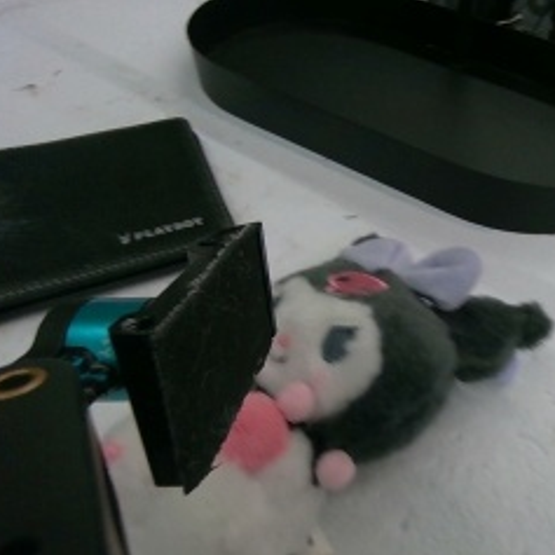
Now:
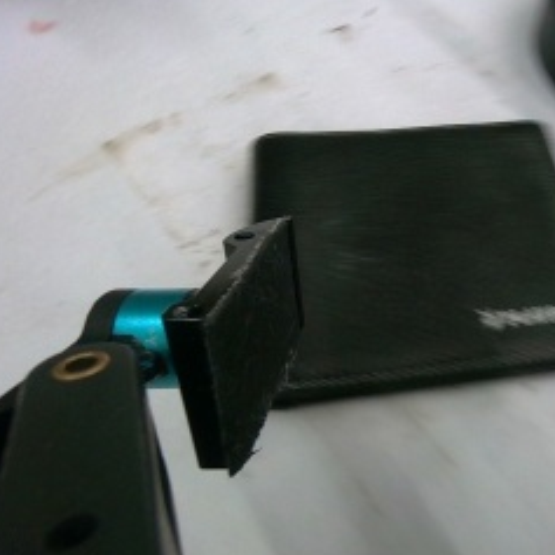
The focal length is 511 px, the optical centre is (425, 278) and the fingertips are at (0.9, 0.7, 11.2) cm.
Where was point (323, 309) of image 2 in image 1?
out of view
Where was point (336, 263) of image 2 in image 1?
out of view
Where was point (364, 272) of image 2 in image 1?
[21, 230]
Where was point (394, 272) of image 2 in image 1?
[49, 225]
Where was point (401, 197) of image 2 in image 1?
[59, 180]
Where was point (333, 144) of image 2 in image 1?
[3, 156]
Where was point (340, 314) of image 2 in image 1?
out of view
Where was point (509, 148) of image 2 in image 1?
[155, 138]
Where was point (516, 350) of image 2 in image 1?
[142, 253]
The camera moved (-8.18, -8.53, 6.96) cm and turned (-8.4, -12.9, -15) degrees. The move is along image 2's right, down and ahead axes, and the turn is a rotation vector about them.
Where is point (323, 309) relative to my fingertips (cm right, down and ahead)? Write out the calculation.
In image 1: out of view, so can't triangulate
Depth ≈ 15.2 cm
Right of the camera = (x - centre x) · depth / focal length = (323 - 425) · 15.2 / 511 = -3.0 cm
Down from the camera = (y - centre y) · depth / focal length = (309 - 278) · 15.2 / 511 = 0.9 cm
Offset = (right, down, depth) - fingertips = (-3.0, 0.9, 15.2) - (0.9, 0.7, 11.2) = (-3.9, 0.2, 4.0) cm
If I closed now, would that point be between the fingertips? no
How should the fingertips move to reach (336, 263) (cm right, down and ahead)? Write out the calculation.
In image 1: out of view, so can't triangulate
Depth ≈ 16.1 cm
Right of the camera = (x - centre x) · depth / focal length = (336 - 425) · 16.1 / 511 = -2.8 cm
Down from the camera = (y - centre y) · depth / focal length = (263 - 278) · 16.1 / 511 = -0.5 cm
Offset = (right, down, depth) - fingertips = (-2.8, -0.5, 16.1) - (0.9, 0.7, 11.2) = (-3.7, -1.2, 4.9) cm
If I closed now, would that point be between the fingertips? no
